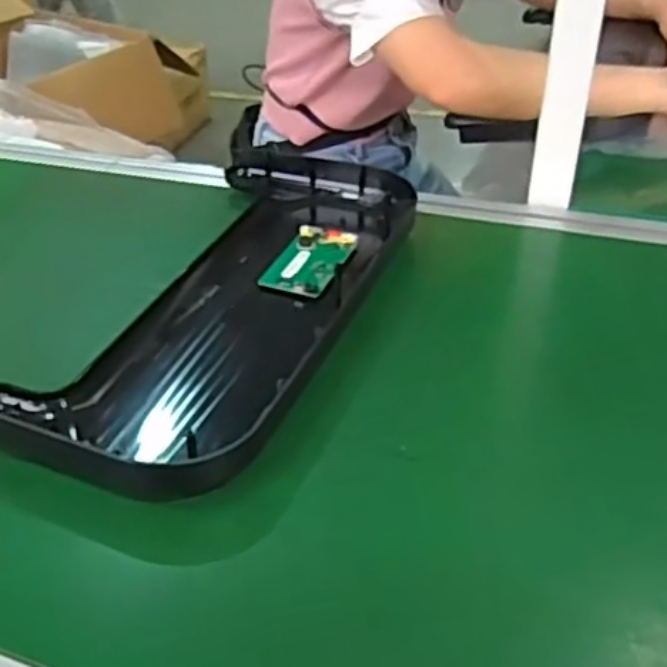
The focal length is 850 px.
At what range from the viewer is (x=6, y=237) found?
1.093m

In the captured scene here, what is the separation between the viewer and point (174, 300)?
0.752 metres

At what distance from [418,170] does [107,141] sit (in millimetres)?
738

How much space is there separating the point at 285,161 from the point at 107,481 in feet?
1.619

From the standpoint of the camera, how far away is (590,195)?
1.014 m

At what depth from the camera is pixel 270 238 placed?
0.868 m

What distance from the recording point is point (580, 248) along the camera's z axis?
923mm

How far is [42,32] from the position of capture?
2438 millimetres

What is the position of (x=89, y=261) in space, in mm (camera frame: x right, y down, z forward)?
(-316, -93, 1045)

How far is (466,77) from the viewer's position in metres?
0.977

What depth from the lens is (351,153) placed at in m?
1.337

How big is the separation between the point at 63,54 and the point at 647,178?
74.11 inches

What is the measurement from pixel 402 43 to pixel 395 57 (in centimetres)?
2.0

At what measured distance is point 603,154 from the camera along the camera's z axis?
3.379ft

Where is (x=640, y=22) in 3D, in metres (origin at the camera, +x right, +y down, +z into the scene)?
(0.403, -0.422, 1.216)

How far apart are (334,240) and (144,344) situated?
24.0cm

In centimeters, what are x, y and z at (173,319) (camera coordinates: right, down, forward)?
(-14.4, -1.3, 73.1)

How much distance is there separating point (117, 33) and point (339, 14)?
59.93 inches
